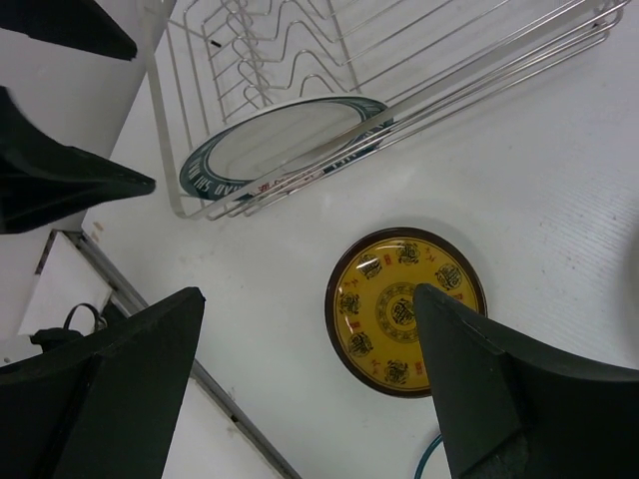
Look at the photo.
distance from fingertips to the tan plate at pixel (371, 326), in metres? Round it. 0.24 metres
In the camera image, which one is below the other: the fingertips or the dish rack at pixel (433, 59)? the fingertips
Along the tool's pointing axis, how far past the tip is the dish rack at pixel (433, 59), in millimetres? 291 millimetres
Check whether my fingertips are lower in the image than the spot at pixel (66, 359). no
